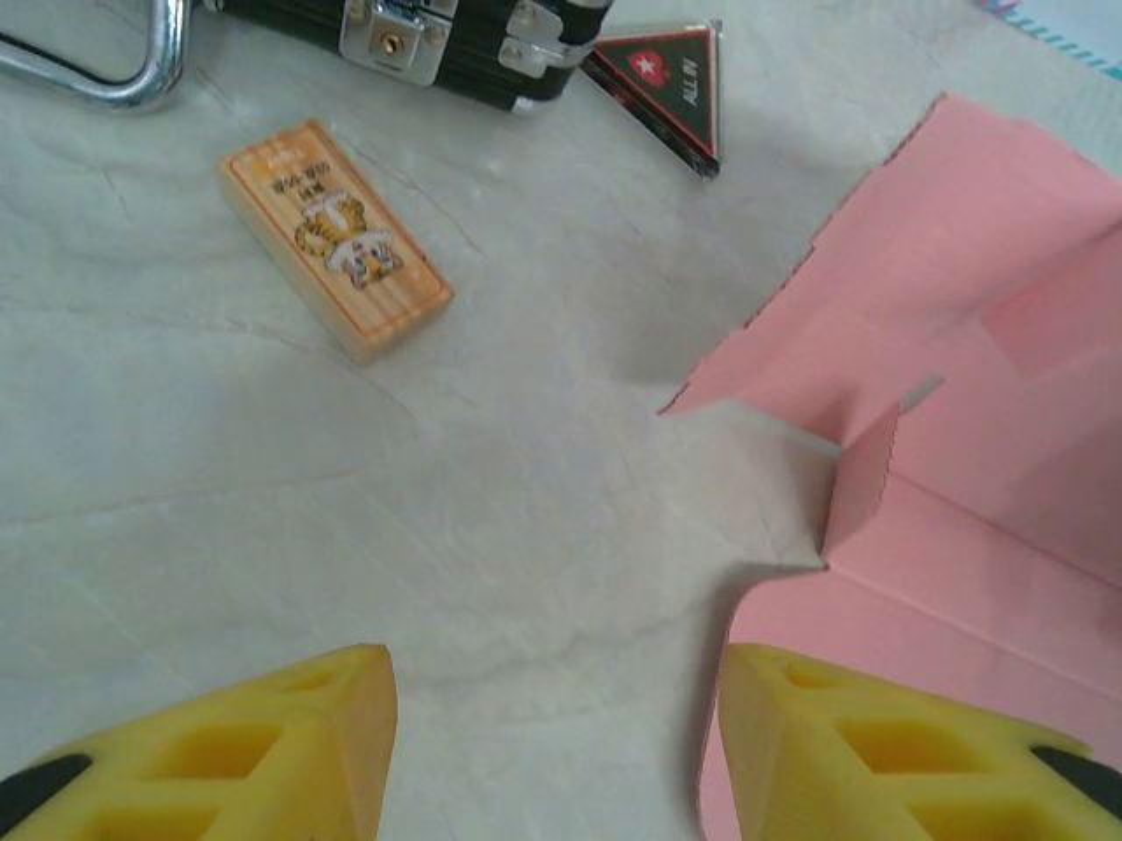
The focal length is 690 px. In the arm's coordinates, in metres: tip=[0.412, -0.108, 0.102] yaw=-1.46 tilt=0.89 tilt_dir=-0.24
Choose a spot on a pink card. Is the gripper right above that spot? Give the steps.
Pink card: at (940, 337)
Where the gripper would land: (422, 684)
Offset right in the image ≈ 0.124 m
Offset up in the image ≈ 0.087 m
Image right, in the arm's axes = (cos(yaw), sin(yaw)) = (cos(-1.46), sin(-1.46)) = (0.111, -0.994)
Image up, in the arm's axes = (-sin(yaw), cos(yaw)) = (0.994, 0.111)
Move = offset right × image right + offset up × image up = 0.124 × (0.111, -0.994) + 0.087 × (0.994, 0.111) = (0.100, -0.114) m
Goal = tip + move = (0.412, -0.108) + (0.100, -0.114) = (0.512, -0.222) m
Length of the move = √(0.100² + (-0.114)²) = 0.152 m
Lined up (within 0.02 m)? 0.152 ≥ 0.02, so no
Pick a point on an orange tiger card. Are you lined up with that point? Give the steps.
Orange tiger card: at (353, 261)
Where the gripper would land: (422, 684)
Offset right in the image ≈ -0.027 m
Offset up in the image ≈ 0.099 m
Image right, in the arm's axes = (cos(yaw), sin(yaw)) = (cos(-1.46), sin(-1.46)) = (0.111, -0.994)
Image up, in the arm's axes = (-sin(yaw), cos(yaw)) = (0.994, 0.111)
Move = offset right × image right + offset up × image up = -0.027 × (0.111, -0.994) + 0.099 × (0.994, 0.111) = (0.095, 0.038) m
Goal = tip + move = (0.412, -0.108) + (0.095, 0.038) = (0.507, -0.070) m
Length of the move = √(0.095² + 0.038²) = 0.102 m
Lined up (within 0.02 m)? 0.102 ≥ 0.02, so no
